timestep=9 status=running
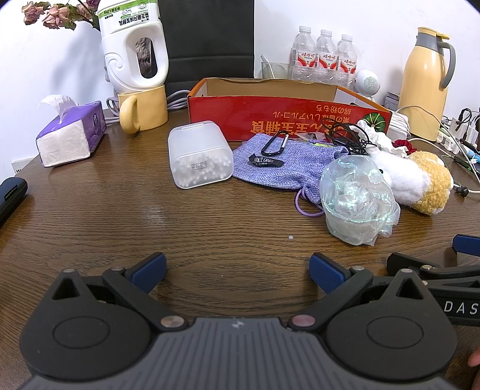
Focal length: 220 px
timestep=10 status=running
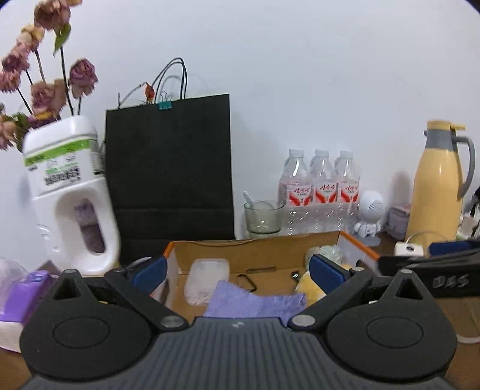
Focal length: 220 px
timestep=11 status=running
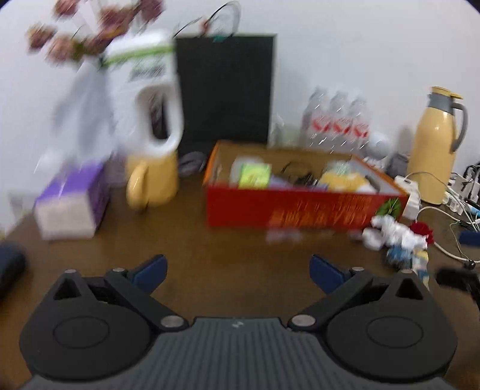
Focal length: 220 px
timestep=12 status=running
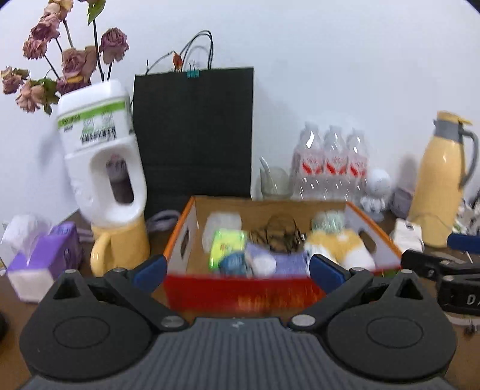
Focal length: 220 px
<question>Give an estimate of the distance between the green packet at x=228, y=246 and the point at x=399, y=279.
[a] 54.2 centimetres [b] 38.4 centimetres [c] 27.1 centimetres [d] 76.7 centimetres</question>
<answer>[c]</answer>
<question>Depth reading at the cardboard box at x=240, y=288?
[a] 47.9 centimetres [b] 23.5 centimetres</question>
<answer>[b]</answer>
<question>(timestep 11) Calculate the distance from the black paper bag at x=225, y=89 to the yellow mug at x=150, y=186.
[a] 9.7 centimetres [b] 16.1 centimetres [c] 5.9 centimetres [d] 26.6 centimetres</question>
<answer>[d]</answer>
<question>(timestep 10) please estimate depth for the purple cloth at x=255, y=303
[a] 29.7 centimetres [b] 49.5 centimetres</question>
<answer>[a]</answer>
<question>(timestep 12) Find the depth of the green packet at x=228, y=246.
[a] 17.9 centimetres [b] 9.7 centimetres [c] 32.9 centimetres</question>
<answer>[c]</answer>
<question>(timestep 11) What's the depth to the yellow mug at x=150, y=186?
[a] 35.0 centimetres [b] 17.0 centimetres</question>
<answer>[a]</answer>
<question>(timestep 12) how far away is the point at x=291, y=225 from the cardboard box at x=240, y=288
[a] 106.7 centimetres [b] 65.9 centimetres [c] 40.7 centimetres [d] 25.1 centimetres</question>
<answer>[d]</answer>
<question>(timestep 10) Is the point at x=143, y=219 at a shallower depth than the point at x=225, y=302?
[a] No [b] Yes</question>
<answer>[a]</answer>
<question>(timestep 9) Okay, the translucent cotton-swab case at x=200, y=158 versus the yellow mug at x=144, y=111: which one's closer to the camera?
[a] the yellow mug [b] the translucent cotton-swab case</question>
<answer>[b]</answer>
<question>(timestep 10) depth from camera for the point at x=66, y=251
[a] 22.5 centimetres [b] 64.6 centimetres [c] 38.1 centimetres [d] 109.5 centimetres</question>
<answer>[a]</answer>
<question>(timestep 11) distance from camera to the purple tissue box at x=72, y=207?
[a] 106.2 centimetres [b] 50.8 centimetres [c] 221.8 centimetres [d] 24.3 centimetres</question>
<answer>[d]</answer>
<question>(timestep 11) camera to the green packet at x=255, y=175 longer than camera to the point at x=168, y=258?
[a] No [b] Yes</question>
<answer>[b]</answer>
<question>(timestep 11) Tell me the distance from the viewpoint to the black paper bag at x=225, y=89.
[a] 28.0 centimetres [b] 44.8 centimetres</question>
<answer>[b]</answer>
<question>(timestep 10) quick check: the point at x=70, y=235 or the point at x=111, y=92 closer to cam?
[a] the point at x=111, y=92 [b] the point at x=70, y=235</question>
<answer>[b]</answer>
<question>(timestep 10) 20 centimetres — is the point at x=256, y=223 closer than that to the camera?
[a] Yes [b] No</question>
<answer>[b]</answer>
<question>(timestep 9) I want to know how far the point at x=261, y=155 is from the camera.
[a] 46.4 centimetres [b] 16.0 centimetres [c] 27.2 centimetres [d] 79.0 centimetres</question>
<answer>[c]</answer>
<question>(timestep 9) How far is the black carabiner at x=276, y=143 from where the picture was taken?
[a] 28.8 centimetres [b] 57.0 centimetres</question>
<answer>[a]</answer>
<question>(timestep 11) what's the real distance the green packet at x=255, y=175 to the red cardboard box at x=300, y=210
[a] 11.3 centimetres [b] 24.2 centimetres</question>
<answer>[a]</answer>
